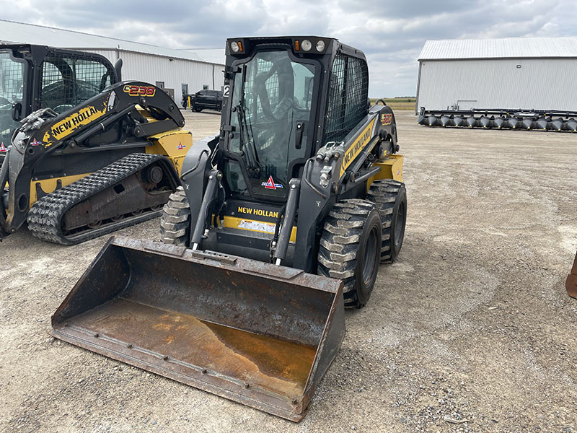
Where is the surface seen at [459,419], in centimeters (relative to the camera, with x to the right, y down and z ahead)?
(106, 127, 292)

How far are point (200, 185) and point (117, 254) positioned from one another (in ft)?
3.19

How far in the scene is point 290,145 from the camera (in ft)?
14.3

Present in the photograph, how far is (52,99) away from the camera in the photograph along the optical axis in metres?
6.77

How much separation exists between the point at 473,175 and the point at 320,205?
8.79m

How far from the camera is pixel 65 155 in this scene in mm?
6582

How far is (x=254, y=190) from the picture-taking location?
14.9 ft

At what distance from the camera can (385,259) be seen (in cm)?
540

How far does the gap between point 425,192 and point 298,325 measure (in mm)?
6862

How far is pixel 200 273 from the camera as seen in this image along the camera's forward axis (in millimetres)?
3953

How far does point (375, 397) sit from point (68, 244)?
179 inches

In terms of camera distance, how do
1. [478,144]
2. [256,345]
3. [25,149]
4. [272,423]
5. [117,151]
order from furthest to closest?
[478,144], [117,151], [25,149], [256,345], [272,423]

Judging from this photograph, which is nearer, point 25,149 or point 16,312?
point 16,312

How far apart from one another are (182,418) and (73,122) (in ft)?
16.0

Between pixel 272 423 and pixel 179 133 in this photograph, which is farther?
pixel 179 133

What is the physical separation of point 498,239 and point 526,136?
17.2m

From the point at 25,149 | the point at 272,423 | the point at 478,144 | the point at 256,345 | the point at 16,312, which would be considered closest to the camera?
the point at 272,423

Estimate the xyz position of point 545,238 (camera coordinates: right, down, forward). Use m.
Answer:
(3.60, 0.31, 6.57)

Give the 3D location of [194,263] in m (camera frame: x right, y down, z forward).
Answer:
(-0.78, 0.39, 3.89)

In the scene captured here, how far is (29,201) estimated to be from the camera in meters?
6.11

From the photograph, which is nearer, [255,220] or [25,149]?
[255,220]

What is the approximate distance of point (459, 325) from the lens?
4.13 meters

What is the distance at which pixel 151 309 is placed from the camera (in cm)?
404
